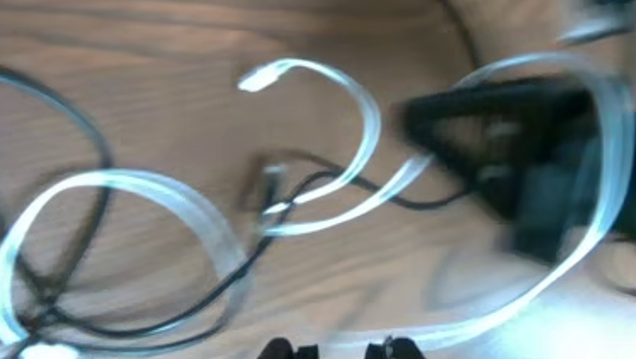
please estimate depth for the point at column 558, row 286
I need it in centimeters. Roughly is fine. 55 centimeters.
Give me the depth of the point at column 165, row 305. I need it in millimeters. 318 millimeters.
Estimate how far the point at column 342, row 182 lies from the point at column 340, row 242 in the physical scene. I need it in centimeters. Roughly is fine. 4 centimeters.
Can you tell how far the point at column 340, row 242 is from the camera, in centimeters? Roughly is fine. 39 centimeters.
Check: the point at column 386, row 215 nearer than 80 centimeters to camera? Yes.
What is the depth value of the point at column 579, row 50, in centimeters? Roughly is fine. 61 centimeters.
